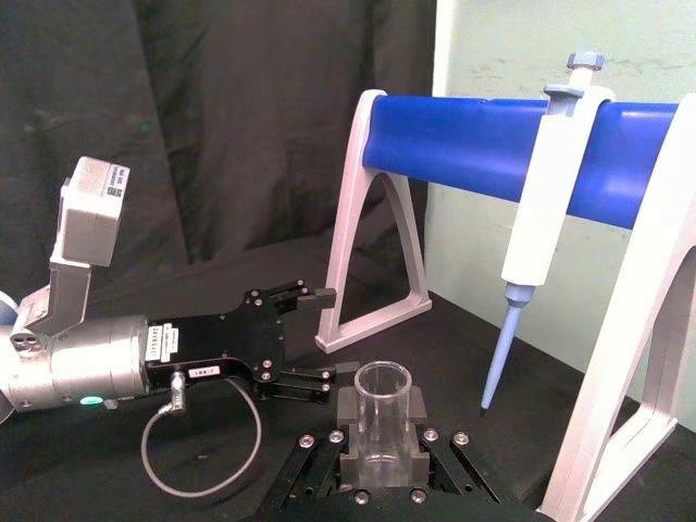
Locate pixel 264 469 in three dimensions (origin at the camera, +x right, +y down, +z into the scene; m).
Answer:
(-0.069, 0.173, 0.354)

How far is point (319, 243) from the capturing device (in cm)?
80.8

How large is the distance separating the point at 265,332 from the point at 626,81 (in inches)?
24.20

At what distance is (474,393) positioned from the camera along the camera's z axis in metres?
0.43

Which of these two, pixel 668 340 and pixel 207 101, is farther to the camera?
pixel 207 101

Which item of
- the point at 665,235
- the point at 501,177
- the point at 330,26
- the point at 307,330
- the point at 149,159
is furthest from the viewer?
the point at 330,26

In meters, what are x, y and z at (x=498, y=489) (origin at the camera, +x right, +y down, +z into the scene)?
(0.041, 0.062, 0.115)

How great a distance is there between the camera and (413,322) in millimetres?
557

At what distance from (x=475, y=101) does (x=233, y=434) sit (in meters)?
0.35

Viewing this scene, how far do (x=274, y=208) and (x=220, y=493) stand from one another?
53.5 cm

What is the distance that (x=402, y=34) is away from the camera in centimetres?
77.2

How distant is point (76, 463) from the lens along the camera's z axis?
364 millimetres

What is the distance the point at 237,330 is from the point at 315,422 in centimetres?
13.7

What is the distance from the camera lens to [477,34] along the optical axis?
30.27 inches

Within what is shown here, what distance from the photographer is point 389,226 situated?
933mm

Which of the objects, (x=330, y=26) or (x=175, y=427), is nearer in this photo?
(x=175, y=427)

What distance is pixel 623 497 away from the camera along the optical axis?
12.64 inches

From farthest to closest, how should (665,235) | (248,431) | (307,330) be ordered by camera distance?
1. (307,330)
2. (248,431)
3. (665,235)

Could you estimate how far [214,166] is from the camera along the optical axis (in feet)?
2.31

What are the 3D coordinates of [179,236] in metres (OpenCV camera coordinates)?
(-0.283, -0.043, 0.723)

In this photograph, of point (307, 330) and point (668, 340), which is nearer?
point (668, 340)

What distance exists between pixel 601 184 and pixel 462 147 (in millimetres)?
115

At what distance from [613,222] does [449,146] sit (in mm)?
144
